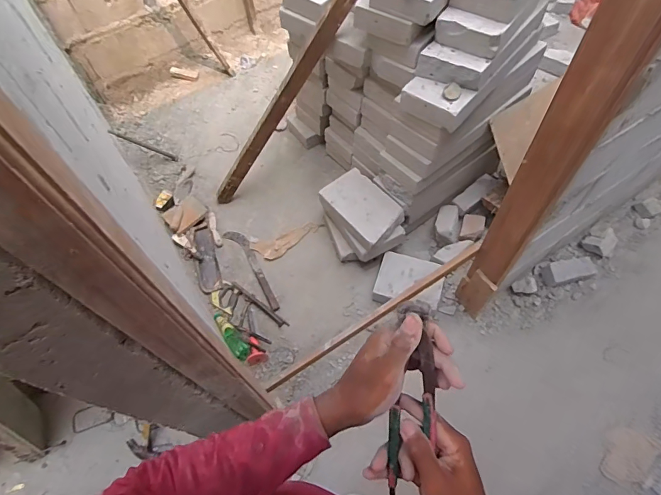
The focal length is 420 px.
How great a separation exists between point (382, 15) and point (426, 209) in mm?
769

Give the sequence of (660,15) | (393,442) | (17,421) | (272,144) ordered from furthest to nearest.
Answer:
1. (272,144)
2. (17,421)
3. (660,15)
4. (393,442)

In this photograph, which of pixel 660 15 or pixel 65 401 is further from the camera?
pixel 65 401

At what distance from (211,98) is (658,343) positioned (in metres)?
2.37

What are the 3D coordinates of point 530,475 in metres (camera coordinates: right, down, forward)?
(0.655, 0.748, 1.375)

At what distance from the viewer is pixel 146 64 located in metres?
2.40

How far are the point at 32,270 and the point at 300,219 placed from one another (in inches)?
64.97

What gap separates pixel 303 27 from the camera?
160.9 centimetres

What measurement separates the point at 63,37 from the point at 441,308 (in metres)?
2.25

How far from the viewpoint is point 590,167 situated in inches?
40.37

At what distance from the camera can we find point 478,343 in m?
1.57

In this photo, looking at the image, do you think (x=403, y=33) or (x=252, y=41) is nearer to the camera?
(x=403, y=33)

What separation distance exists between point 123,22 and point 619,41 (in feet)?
7.58

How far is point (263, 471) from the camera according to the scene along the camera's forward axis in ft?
1.35

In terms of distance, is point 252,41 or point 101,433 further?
point 252,41

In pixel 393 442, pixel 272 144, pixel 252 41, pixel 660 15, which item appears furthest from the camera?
pixel 252 41

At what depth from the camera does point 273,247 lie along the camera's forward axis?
6.084 ft

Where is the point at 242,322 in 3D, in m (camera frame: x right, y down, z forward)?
(-0.351, 0.298, 1.670)

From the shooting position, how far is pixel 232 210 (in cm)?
196.9

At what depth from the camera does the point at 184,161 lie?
2.15m

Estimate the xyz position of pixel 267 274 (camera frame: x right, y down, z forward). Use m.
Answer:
(-0.266, 0.116, 1.785)

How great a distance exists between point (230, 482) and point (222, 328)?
1267mm

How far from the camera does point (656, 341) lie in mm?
1566
